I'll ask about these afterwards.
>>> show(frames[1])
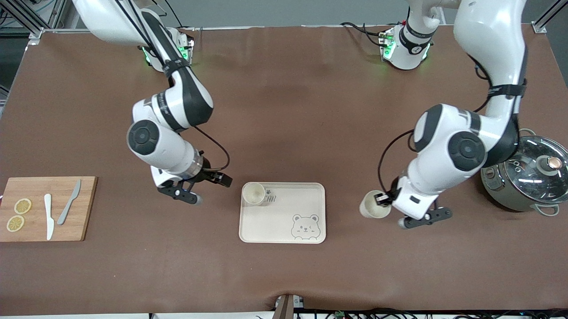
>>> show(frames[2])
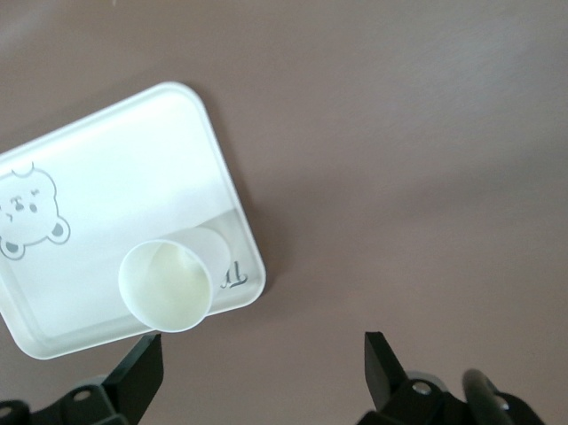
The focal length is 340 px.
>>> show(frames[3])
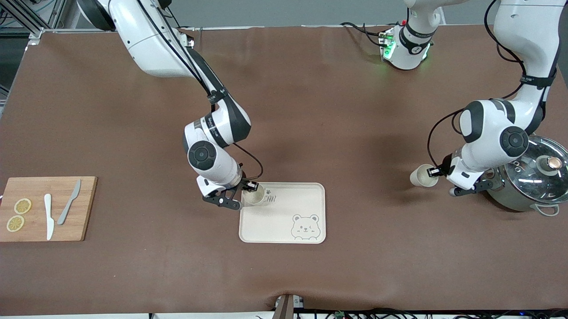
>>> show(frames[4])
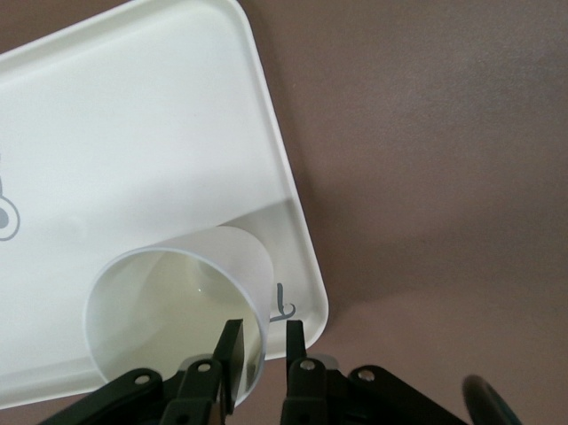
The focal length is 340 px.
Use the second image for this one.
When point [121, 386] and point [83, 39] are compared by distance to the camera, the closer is point [121, 386].
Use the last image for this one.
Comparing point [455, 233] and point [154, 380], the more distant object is point [455, 233].
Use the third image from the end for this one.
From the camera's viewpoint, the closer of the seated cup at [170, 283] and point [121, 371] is point [121, 371].
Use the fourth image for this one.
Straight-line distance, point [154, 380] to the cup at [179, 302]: 9 cm.
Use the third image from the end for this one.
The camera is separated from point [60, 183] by 34 cm.
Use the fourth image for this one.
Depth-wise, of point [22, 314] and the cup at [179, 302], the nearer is the cup at [179, 302].
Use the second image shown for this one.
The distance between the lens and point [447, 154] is 29 cm.
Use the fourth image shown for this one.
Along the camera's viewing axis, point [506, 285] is 20 cm out.
